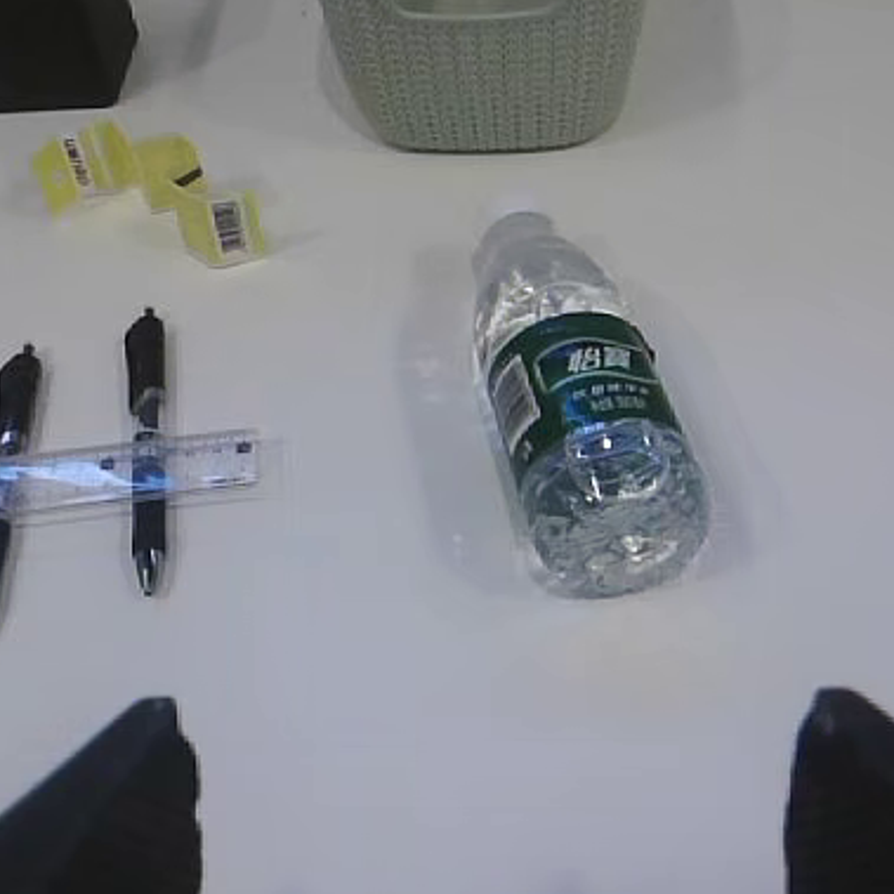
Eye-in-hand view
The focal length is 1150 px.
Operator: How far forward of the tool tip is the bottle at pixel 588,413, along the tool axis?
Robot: The bottle at pixel 588,413 is 24.5 centimetres ahead.
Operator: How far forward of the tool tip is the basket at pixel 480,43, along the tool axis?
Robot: The basket at pixel 480,43 is 43.1 centimetres ahead.
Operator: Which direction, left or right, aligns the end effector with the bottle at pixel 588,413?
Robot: Right for the bottle at pixel 588,413.
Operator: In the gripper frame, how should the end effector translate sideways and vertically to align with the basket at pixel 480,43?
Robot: It's 0.7 centimetres to the right and 3.9 centimetres up in the gripper's frame.
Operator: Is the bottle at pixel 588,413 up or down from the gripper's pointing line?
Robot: Go down.
